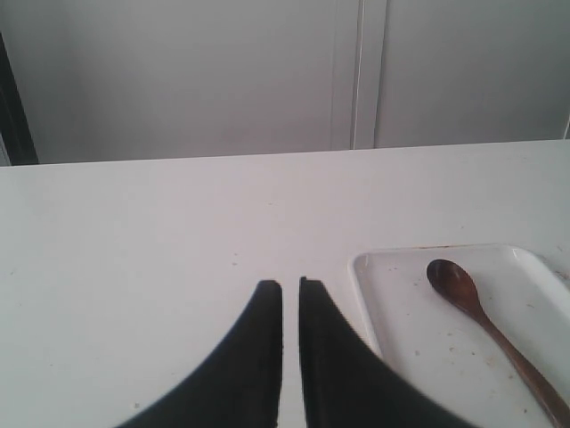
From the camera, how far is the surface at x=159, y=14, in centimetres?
It's about 82.2 cm away.
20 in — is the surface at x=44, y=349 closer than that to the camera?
yes
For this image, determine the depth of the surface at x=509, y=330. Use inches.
Maybe 14.1 in.
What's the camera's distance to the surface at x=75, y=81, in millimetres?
I'd estimate 869 mm.
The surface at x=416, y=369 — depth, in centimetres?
Approximately 32.0 cm.
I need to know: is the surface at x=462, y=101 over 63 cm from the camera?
yes
